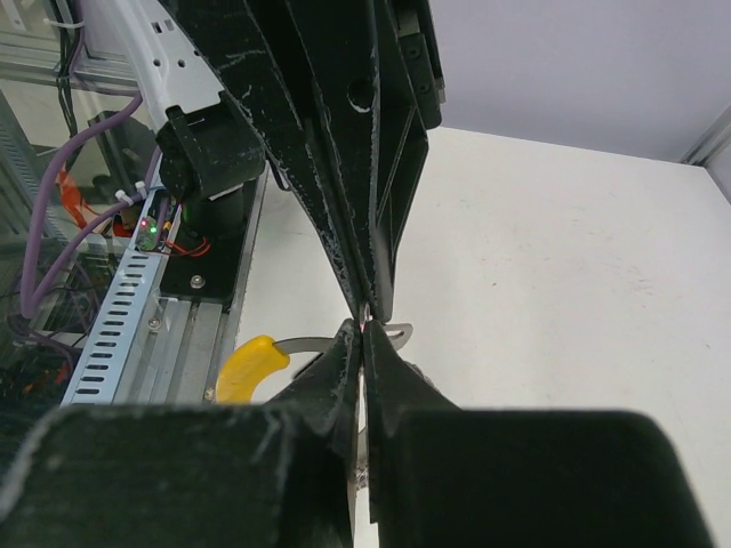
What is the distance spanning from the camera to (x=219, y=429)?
0.108 ft

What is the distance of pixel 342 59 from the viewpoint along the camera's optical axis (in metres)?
0.12

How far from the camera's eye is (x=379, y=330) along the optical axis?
0.429 ft

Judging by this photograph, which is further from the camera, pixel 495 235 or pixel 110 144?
pixel 110 144

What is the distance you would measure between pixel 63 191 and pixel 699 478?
1.07 meters

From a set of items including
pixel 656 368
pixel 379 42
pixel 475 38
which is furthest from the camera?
pixel 475 38

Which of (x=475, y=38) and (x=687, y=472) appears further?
(x=475, y=38)

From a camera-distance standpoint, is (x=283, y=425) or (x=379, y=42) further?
(x=379, y=42)

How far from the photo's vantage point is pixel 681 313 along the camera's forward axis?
529 millimetres

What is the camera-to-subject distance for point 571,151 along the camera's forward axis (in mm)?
695

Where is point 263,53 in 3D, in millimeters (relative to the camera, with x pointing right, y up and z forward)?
(-27, 59, 116)

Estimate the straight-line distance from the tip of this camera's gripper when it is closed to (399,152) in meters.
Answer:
0.07

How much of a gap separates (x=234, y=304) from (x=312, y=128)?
33.4cm

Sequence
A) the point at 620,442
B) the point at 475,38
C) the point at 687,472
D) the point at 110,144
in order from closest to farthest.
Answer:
the point at 620,442, the point at 687,472, the point at 475,38, the point at 110,144

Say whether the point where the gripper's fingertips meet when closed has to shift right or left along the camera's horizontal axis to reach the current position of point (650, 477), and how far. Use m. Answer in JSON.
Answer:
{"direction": "right", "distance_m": 0.021}

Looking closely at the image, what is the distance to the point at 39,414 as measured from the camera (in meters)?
0.35

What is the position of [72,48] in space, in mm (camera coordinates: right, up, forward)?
(-404, 313, 603)

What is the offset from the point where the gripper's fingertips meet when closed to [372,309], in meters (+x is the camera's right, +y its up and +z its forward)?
(0.003, 0.006, 0.009)

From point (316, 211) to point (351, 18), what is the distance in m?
0.06

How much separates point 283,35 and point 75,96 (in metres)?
0.68

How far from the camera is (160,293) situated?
429 mm

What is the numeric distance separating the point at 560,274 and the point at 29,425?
543 millimetres

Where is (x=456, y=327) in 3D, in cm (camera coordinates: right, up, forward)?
(9.3, -5.2, 46.4)

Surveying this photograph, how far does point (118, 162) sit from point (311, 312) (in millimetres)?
548

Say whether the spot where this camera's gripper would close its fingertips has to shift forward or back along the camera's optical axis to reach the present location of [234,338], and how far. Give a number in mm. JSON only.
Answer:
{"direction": "forward", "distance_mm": 266}

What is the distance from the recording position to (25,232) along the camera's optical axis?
94.9 centimetres

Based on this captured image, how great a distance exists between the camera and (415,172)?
0.586 feet
